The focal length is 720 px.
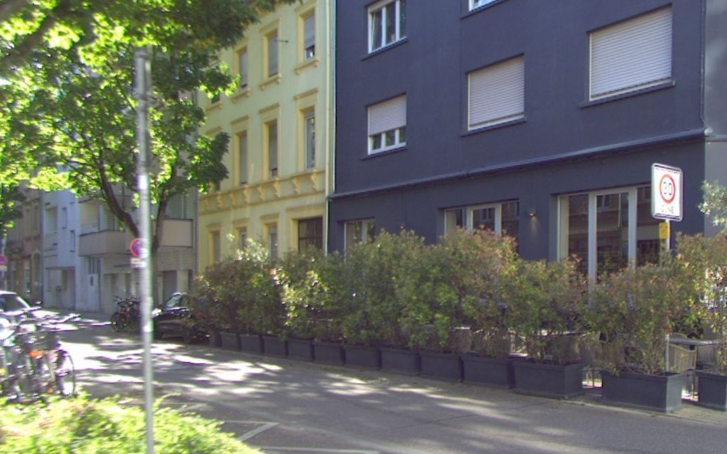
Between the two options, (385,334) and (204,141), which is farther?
(204,141)

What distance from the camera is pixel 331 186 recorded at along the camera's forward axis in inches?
876

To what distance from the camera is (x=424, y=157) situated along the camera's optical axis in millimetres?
18536

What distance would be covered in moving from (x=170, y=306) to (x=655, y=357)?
639 inches

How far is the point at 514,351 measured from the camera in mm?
11141

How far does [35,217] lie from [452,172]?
148ft

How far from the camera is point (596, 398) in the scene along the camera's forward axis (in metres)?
9.14

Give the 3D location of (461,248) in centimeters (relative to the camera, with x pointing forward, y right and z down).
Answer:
(1075, 147, 31)

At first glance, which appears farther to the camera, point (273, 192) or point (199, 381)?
point (273, 192)

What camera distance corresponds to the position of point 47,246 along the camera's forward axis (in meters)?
50.9

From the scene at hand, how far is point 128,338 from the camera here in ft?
73.8

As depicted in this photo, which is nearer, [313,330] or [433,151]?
[313,330]

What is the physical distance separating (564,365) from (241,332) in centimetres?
1032

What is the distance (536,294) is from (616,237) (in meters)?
10.2

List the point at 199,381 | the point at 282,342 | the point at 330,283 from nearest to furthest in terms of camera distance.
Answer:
1. the point at 199,381
2. the point at 330,283
3. the point at 282,342

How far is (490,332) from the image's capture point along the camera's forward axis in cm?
1100

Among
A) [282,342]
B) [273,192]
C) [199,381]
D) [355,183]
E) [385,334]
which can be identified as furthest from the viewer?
[273,192]

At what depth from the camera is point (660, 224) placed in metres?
17.1

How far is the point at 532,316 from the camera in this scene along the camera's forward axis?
10.3 m

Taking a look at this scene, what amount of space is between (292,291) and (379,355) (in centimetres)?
248

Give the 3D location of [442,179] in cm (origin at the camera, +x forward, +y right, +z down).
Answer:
(1791, 198, -112)

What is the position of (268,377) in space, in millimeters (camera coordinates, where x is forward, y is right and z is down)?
(12376, -1612, 2484)

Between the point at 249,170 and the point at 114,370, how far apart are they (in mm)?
13629
